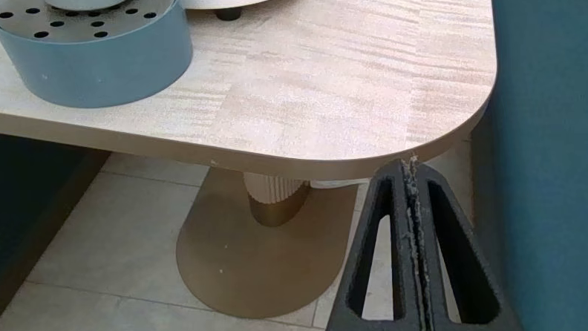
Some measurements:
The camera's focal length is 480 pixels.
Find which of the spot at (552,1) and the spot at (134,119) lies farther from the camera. The spot at (552,1)
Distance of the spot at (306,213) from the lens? 44.9 inches
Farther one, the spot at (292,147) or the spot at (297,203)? The spot at (297,203)
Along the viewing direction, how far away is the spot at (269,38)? 15.7 inches
